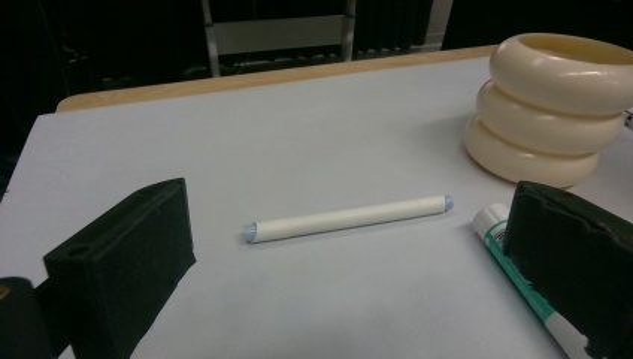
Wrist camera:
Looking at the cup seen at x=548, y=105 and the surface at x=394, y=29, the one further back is the surface at x=394, y=29.
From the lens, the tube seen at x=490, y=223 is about 8.1 inches away.
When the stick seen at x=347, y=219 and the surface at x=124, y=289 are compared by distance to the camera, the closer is the surface at x=124, y=289.
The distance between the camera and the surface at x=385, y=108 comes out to 14.5 inches.
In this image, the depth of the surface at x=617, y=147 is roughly 12.7 inches.
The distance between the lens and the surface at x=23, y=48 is 43.1 inches.
